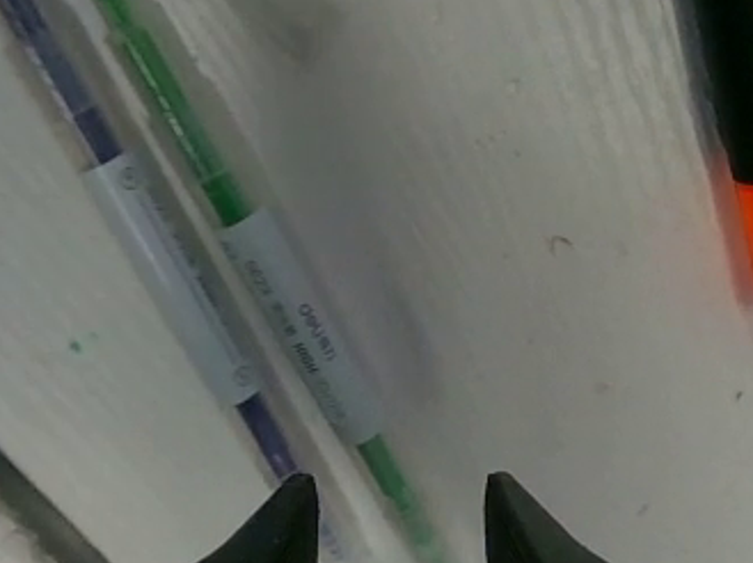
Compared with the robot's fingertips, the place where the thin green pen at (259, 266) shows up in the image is higher.
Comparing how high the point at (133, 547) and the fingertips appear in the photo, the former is lower.
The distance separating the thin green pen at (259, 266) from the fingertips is 4.2 cm.
